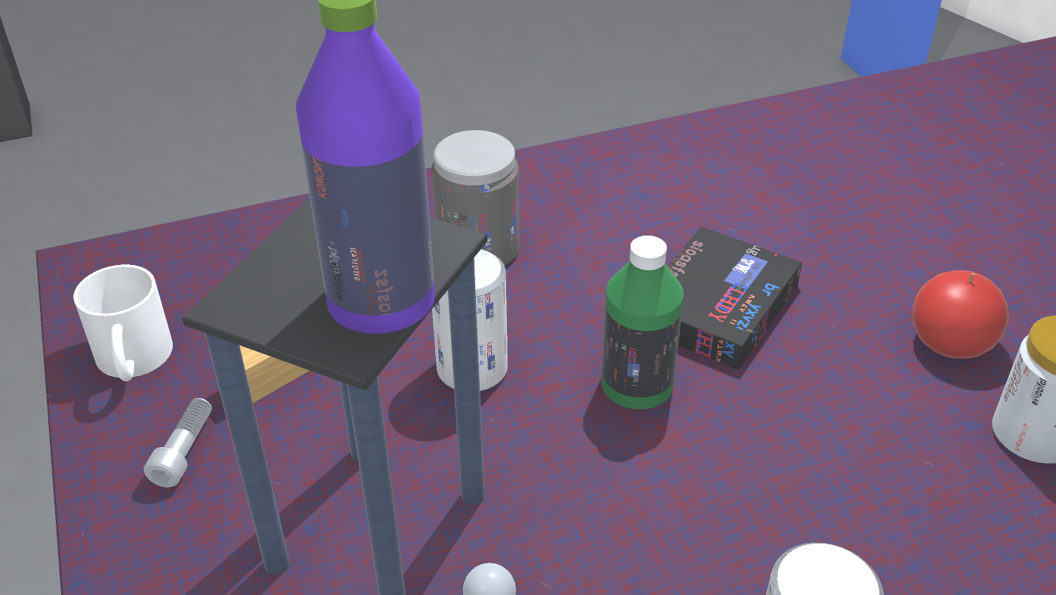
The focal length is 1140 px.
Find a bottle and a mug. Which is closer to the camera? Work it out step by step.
Bottle: pixel (366, 175), depth ~ 62.7 cm
Mug: pixel (127, 331), depth ~ 102.3 cm
Comparison: 62.7 < 102.3
Closer: bottle
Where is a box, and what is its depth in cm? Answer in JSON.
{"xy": [729, 294], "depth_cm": 109.5}
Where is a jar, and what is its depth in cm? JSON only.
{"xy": [479, 188], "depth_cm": 109.8}
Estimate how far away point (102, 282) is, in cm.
106.0
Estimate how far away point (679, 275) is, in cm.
111.8
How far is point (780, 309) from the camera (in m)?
1.122
